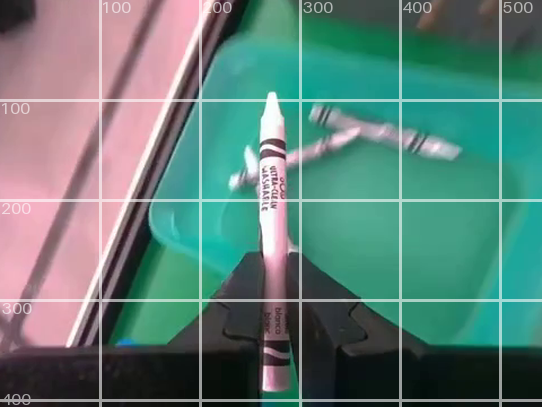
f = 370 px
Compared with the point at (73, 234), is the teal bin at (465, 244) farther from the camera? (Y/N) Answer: N
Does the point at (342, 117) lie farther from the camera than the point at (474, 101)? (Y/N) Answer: Y
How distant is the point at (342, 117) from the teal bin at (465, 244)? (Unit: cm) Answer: Close to 10.6 centimeters.
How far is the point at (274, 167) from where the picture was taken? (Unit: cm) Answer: I'd estimate 11.3 centimeters.
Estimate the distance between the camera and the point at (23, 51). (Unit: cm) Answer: I'd estimate 183.1 centimeters.
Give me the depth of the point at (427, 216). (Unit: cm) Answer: I'd say 22.0 centimeters.
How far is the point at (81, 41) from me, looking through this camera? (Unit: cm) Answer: The camera is 167.5 centimeters from the point at (81, 41).
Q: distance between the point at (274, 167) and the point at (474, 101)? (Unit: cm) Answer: It's about 12.3 centimeters.
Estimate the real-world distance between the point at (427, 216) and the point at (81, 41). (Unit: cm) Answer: It's about 192.7 centimeters.
